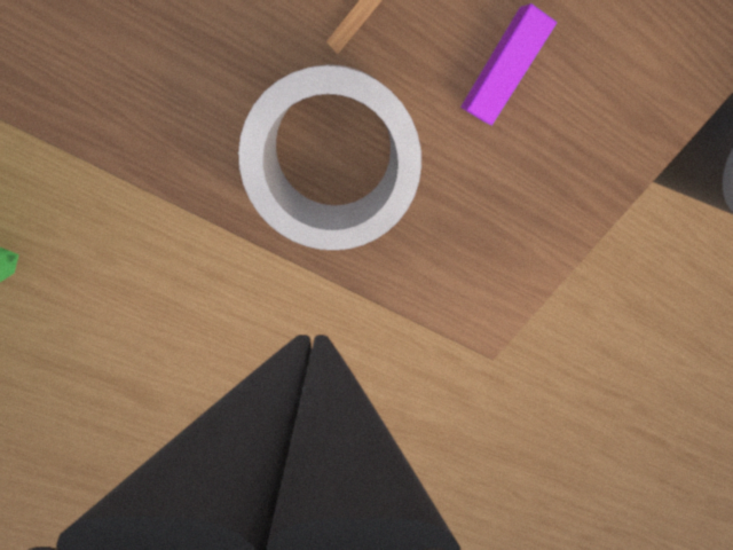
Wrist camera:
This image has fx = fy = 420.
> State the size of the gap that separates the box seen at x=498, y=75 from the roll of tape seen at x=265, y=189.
3.5 cm
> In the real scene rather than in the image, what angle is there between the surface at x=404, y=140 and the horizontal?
0°
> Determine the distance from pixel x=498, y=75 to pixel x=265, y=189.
15.1 cm
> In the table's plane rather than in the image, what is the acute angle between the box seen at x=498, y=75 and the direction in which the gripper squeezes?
63°
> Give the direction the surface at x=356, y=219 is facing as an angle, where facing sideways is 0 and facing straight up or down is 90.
1°
